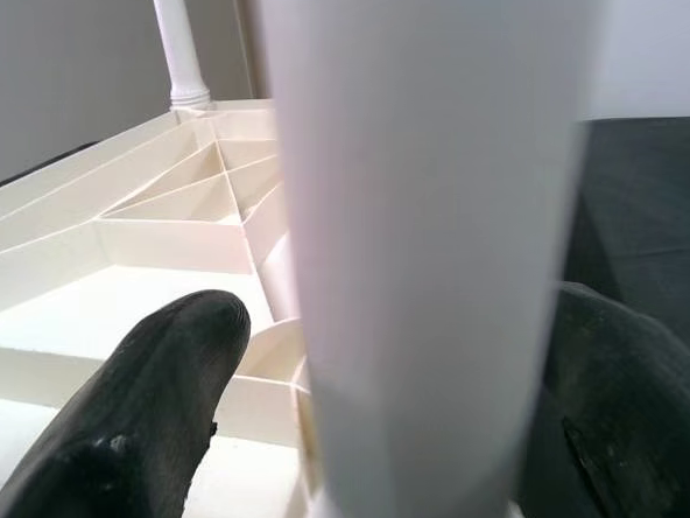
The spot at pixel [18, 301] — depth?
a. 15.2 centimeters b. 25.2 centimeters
b

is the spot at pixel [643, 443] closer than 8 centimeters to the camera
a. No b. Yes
b

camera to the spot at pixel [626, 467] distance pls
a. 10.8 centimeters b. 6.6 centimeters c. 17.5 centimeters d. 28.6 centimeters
b

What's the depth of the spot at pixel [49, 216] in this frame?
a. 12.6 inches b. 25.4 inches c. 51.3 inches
a

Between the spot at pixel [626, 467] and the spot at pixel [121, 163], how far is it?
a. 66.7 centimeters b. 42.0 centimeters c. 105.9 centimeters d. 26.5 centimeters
b

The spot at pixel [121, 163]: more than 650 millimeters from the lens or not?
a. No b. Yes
a

